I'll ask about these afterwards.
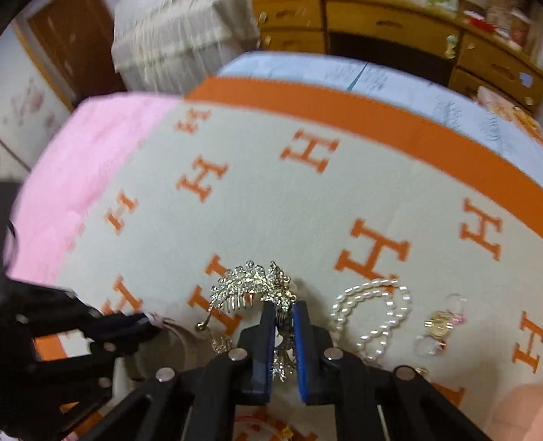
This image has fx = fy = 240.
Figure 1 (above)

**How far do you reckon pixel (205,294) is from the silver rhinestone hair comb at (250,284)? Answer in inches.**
2.4 inches

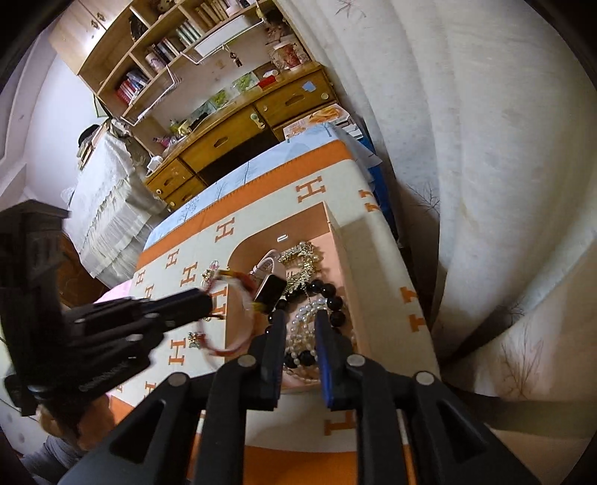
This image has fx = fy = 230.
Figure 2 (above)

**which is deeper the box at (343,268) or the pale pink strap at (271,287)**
the pale pink strap

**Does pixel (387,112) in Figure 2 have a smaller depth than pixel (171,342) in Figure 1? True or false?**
false

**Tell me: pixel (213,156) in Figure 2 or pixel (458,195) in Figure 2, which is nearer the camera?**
pixel (458,195) in Figure 2

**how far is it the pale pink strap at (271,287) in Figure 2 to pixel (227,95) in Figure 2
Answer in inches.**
60.8 inches

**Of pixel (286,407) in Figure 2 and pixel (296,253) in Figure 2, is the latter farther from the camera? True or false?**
true

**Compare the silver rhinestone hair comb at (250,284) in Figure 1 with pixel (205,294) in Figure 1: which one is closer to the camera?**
the silver rhinestone hair comb at (250,284) in Figure 1

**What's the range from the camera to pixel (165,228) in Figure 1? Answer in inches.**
8.2 inches

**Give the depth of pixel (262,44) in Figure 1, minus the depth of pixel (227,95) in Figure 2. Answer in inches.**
-11.5 inches

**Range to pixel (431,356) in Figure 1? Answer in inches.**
4.3 inches

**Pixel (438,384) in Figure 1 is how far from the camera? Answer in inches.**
3.8 inches

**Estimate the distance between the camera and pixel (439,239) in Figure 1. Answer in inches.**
5.8 inches

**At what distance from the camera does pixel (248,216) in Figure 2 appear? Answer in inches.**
15.3 inches

